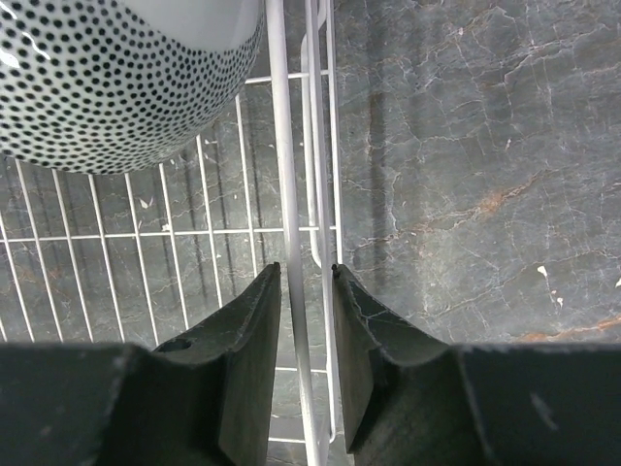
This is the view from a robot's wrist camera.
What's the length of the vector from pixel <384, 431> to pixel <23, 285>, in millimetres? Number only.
380
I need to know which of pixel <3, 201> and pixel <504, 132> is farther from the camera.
pixel <3, 201>
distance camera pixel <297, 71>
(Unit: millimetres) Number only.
243
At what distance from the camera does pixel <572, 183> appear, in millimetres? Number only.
229
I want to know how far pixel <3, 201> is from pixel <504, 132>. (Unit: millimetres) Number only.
386
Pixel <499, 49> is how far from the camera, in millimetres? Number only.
218
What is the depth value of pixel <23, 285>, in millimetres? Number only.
333
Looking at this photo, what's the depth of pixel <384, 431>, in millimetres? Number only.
64
